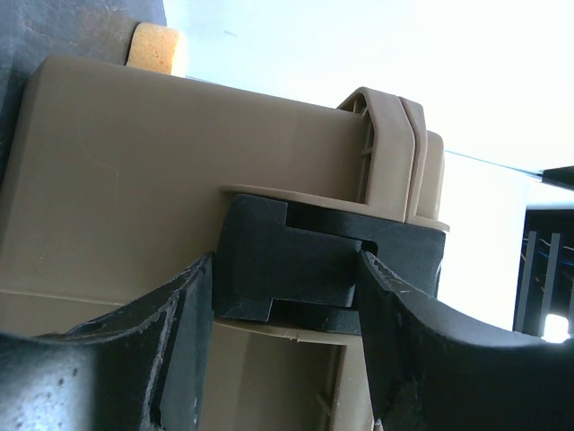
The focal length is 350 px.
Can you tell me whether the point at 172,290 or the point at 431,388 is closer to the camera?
point at 431,388
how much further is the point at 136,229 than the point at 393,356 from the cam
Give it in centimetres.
6.1
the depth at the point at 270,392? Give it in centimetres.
15.7
